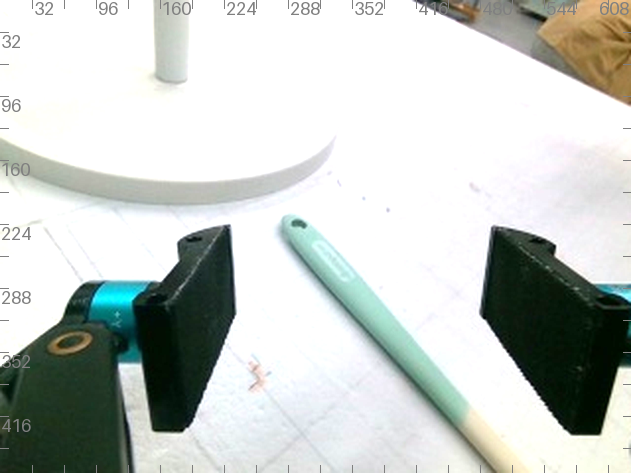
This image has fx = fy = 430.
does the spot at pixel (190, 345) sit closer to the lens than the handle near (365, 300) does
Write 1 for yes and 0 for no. 1
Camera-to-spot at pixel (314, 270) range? The depth is 178 mm.
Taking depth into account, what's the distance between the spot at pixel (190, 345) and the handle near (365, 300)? Approximately 100 mm.
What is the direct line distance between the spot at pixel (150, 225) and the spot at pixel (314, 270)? About 71 mm, straight-line.
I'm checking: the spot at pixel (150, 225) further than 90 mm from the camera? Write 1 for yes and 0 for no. 1
